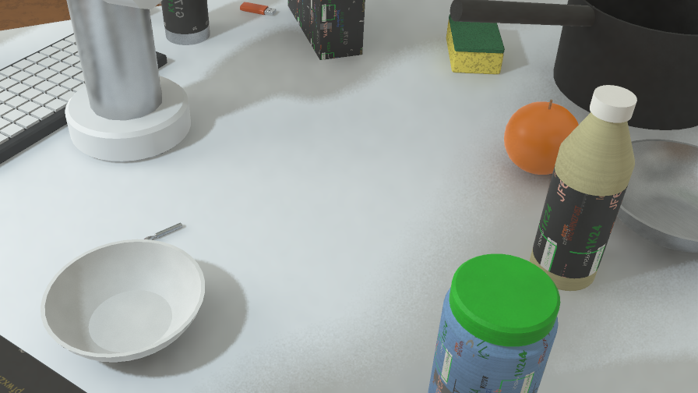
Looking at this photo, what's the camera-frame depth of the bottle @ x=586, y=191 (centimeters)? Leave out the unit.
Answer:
54.4
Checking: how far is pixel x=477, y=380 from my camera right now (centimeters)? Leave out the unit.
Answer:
41.2
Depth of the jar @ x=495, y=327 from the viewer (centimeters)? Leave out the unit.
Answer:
38.7
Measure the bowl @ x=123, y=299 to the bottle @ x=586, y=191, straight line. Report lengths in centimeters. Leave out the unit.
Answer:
36.9
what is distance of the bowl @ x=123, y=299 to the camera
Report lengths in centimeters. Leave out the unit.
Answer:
58.0
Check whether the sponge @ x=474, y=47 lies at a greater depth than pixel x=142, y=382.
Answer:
Yes
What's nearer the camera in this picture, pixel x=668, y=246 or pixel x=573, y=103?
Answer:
pixel x=668, y=246
